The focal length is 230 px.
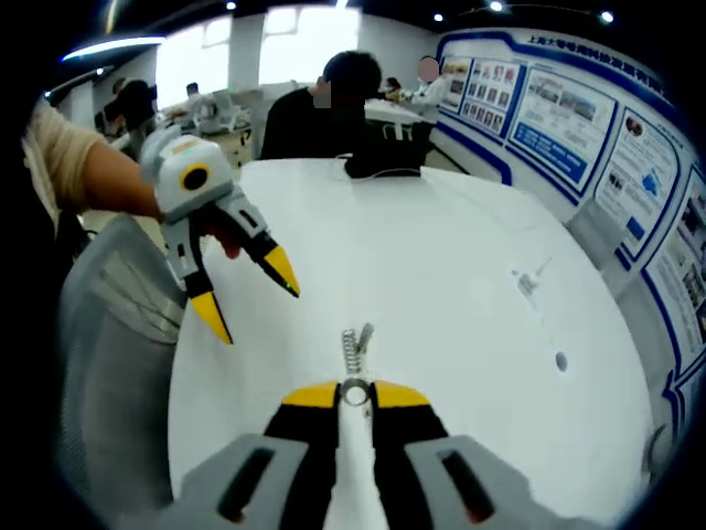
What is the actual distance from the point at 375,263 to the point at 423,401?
29.8cm

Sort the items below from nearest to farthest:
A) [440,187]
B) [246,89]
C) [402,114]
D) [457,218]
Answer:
[457,218] → [440,187] → [402,114] → [246,89]

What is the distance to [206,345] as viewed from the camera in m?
0.238

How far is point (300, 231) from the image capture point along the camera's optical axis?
1.315 feet

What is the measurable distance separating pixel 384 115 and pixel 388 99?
1255mm

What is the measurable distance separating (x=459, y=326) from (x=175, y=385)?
1.278 feet

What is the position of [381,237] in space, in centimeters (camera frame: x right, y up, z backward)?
(4.4, 6.3, -41.4)

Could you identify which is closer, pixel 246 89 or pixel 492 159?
pixel 492 159

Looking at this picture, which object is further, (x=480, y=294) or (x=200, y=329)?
(x=480, y=294)

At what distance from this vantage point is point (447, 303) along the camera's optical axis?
0.333 metres

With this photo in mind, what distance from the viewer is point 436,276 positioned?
1.207 feet

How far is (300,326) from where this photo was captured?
0.280 m

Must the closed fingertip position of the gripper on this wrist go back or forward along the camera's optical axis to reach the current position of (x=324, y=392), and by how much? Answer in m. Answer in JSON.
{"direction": "back", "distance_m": 0.038}

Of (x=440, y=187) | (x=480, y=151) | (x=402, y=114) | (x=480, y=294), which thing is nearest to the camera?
(x=480, y=294)

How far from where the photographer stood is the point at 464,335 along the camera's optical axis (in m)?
0.298

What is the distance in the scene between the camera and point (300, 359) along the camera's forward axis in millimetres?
250

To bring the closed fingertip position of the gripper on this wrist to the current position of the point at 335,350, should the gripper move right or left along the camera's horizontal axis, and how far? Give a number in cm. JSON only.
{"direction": "left", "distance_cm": 2.9}

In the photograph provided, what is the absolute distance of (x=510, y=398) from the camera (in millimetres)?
233

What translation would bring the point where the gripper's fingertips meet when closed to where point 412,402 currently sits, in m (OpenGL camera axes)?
(0.018, 0.011, 0.046)

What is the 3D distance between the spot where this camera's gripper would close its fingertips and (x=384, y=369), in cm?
14.1

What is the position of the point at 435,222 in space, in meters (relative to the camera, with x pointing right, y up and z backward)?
(0.171, 0.110, -0.479)

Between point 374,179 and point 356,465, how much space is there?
604 mm

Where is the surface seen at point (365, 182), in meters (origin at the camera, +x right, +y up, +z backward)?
(0.023, 0.230, -0.561)

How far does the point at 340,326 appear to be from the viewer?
288 mm

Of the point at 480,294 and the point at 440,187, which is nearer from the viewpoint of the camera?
the point at 480,294

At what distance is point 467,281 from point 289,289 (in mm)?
303

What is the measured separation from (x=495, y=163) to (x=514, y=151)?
0.355 metres
